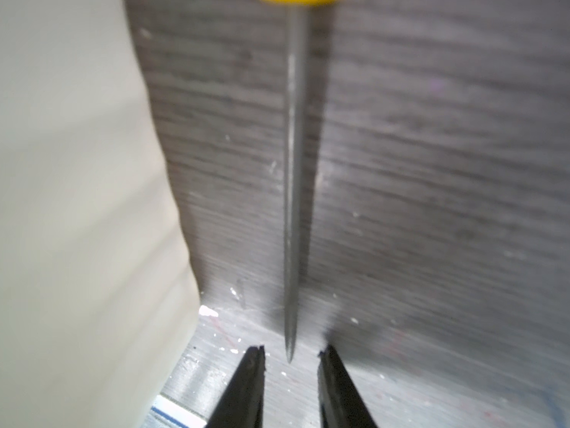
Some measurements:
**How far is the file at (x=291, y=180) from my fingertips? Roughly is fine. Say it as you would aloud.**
seven centimetres

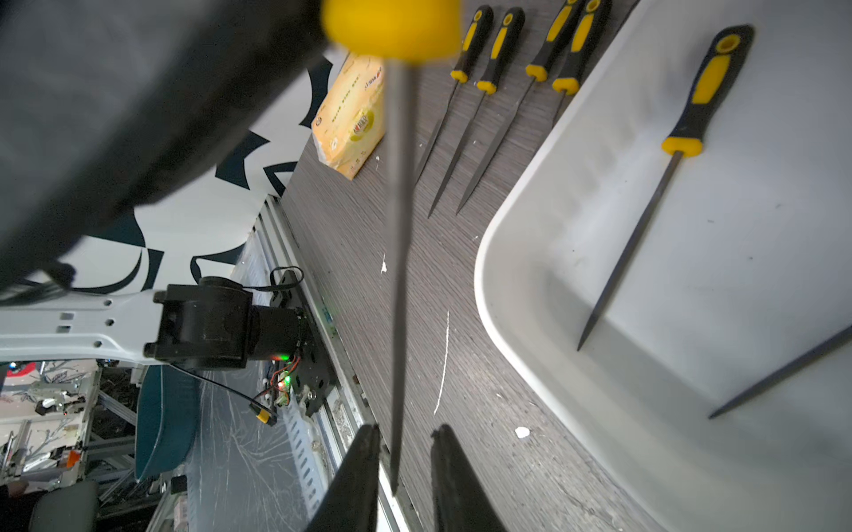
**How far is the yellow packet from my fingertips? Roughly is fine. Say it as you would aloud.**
thirty-three centimetres

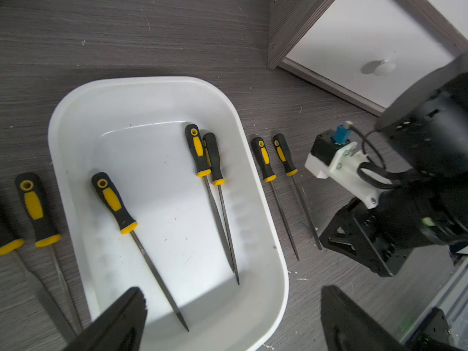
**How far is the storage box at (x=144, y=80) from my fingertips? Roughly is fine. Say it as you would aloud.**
eighteen centimetres

